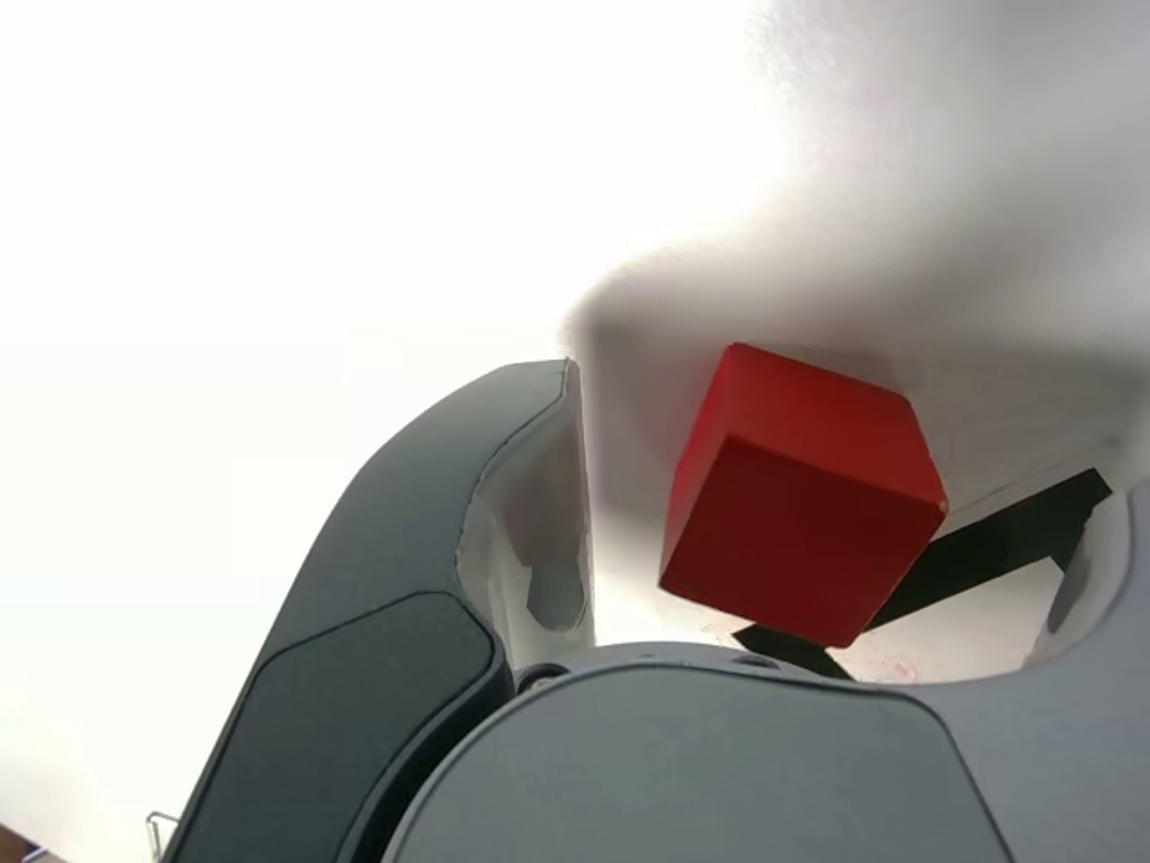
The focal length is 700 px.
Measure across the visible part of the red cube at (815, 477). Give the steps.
Physical span ~ 5.4 cm
Opposite edges: (766, 626), (848, 379)
Apparent span = sqrt((848 - 766)**2 + (626 - 379)**2) = 260 px
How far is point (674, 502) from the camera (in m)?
0.154
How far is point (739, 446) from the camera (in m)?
0.121
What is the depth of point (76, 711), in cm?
31.7
